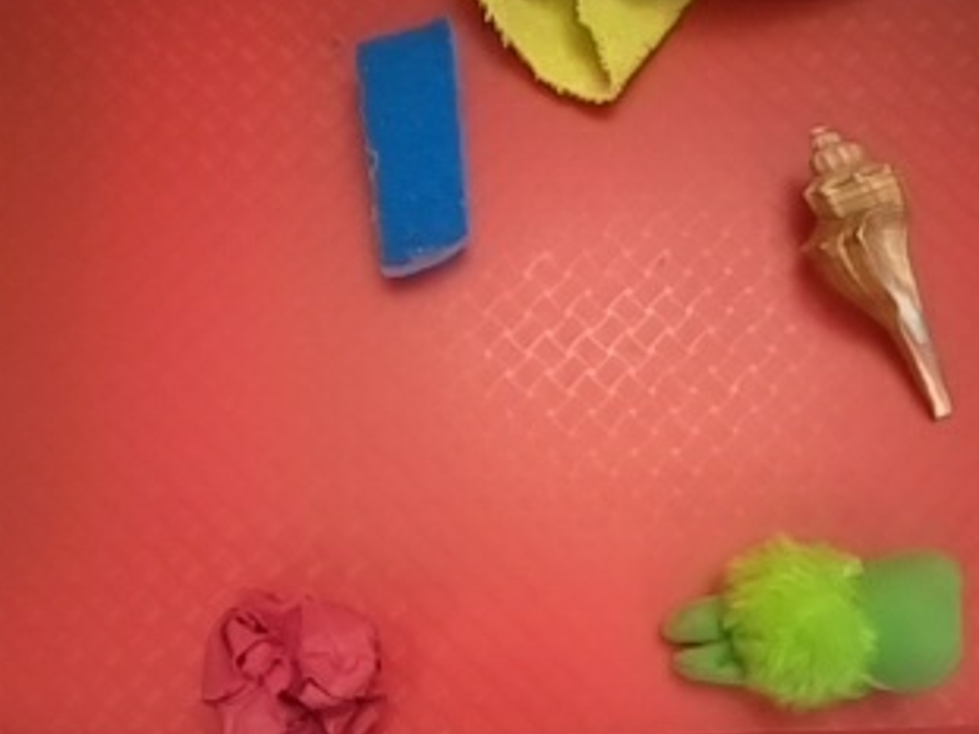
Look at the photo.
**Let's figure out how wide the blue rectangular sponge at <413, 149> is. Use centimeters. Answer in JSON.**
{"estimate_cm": 2.7}

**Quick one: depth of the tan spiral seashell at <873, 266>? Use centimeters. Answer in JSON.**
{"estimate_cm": 27.8}

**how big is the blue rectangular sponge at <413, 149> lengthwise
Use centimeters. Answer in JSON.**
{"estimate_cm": 6.8}

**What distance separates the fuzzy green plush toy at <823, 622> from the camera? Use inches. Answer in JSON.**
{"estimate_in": 10.1}

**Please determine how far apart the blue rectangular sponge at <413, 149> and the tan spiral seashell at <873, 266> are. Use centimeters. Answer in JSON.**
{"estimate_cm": 12.9}

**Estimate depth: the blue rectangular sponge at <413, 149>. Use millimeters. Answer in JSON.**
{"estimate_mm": 284}

